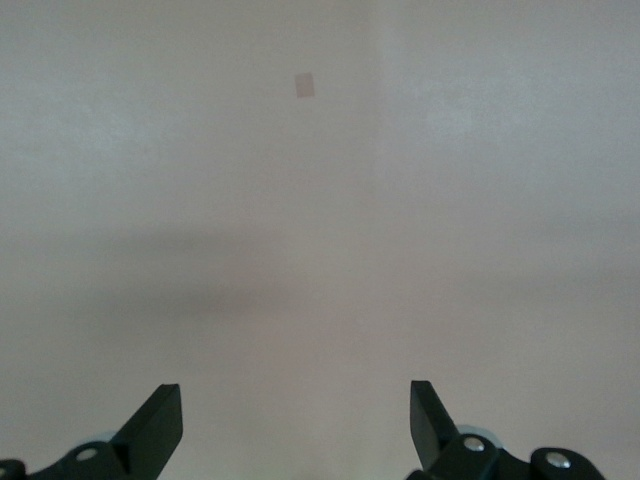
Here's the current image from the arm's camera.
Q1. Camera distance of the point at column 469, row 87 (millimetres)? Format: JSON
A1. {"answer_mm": 512}

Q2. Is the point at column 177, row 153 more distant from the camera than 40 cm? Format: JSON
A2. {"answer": true}

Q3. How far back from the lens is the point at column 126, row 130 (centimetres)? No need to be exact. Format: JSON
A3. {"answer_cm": 52}

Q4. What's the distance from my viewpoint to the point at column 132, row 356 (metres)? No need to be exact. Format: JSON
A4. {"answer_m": 0.59}

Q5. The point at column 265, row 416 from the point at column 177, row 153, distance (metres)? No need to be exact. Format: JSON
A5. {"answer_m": 0.42}

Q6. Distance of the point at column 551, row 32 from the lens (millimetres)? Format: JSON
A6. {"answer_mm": 498}

